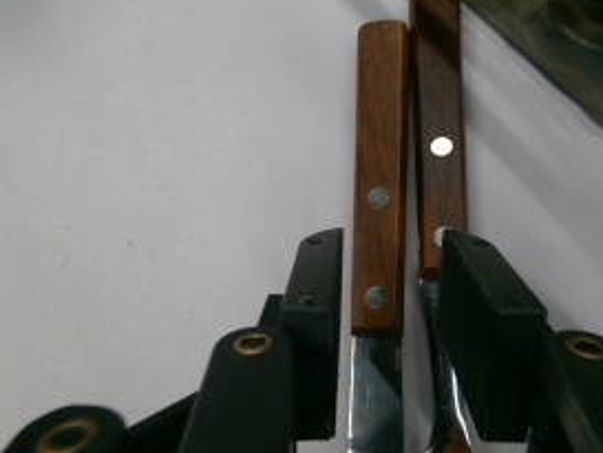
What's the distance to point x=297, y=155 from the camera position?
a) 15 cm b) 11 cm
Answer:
a
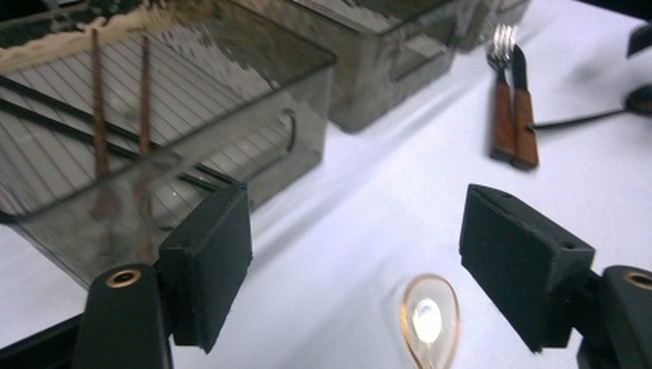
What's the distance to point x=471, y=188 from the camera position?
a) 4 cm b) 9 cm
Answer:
b
